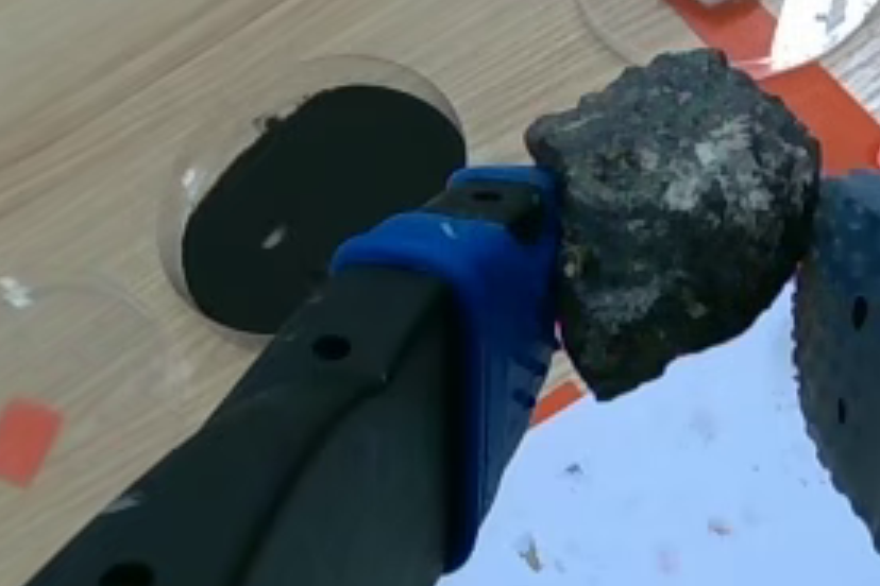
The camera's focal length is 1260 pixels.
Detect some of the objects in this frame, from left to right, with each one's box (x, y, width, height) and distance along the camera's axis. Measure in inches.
clear petri dish: [159, 57, 307, 290], 14.0 in
blue plastic object: [332, 166, 226, 404], 4.8 in

